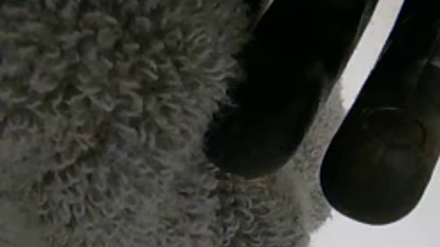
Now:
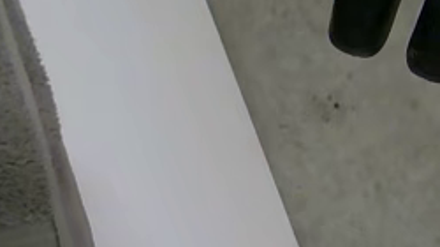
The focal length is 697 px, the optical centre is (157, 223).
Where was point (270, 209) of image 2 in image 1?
out of view
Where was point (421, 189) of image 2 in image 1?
out of view
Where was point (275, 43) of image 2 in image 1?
out of view
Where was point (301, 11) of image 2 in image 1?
out of view
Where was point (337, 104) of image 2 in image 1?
out of view
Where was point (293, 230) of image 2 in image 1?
out of view
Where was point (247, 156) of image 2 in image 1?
out of view
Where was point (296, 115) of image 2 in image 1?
out of view
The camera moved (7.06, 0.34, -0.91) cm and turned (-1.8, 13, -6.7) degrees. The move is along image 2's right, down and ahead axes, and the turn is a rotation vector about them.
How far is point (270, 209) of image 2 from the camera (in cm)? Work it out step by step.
In image 1: out of view, so can't triangulate
Estimated depth ≈ 61.3 cm
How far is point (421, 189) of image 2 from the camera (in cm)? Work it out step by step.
In image 1: out of view, so can't triangulate
Estimated depth ≈ 59.2 cm
